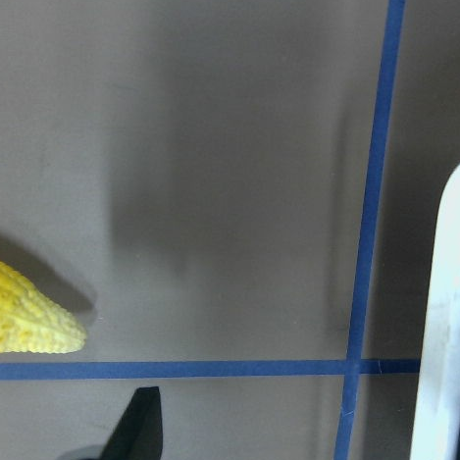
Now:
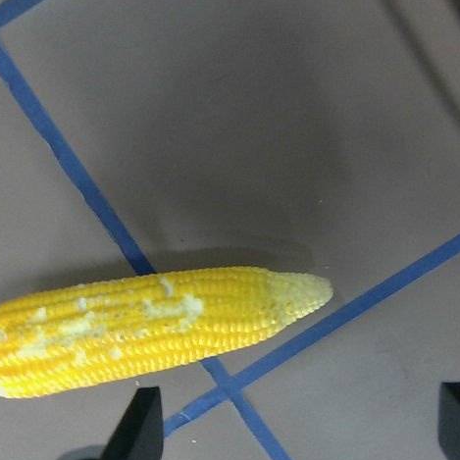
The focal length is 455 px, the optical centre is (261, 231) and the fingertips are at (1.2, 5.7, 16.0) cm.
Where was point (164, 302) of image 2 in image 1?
out of view
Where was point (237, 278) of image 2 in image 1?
out of view
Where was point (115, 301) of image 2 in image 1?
out of view
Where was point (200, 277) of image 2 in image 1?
out of view
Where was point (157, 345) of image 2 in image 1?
out of view
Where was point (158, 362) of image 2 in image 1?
out of view
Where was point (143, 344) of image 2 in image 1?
out of view
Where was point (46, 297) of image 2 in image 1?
out of view
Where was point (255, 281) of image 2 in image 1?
[9, 291]
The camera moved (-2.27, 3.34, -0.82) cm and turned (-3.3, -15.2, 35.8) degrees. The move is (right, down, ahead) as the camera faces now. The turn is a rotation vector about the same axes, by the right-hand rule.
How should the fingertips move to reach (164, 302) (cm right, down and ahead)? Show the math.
In image 1: out of view, so can't triangulate
Estimated depth ≈ 22.5 cm
Right of the camera = (x - centre x) · depth / focal length = (164 - 261) · 22.5 / 455 = -4.8 cm
Down from the camera = (y - centre y) · depth / focal length = (302 - 231) · 22.5 / 455 = 3.5 cm
Offset = (right, down, depth) - fingertips = (-4.8, 3.5, 22.5) - (1.2, 5.7, 16.0) = (-6.0, -2.2, 6.5) cm
Between the fingers? no
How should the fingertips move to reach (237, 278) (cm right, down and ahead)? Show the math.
In image 1: out of view, so can't triangulate
Estimated depth ≈ 23.4 cm
Right of the camera = (x - centre x) · depth / focal length = (237 - 261) · 23.4 / 455 = -1.2 cm
Down from the camera = (y - centre y) · depth / focal length = (278 - 231) · 23.4 / 455 = 2.4 cm
Offset = (right, down, depth) - fingertips = (-1.2, 2.4, 23.4) - (1.2, 5.7, 16.0) = (-2.4, -3.3, 7.4) cm
Between the fingers? no
